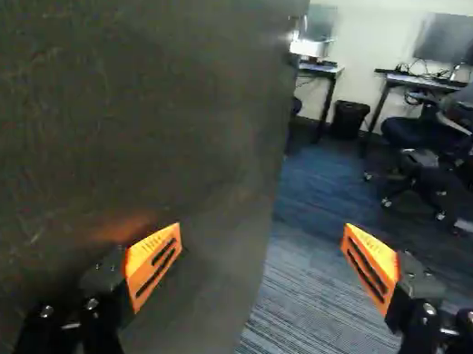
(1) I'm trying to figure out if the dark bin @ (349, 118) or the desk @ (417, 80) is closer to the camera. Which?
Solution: desk
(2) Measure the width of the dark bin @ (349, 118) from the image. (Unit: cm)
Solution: 33.3
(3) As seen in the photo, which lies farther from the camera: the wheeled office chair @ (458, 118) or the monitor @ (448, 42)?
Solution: monitor
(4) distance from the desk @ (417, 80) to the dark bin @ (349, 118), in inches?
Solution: 27.8
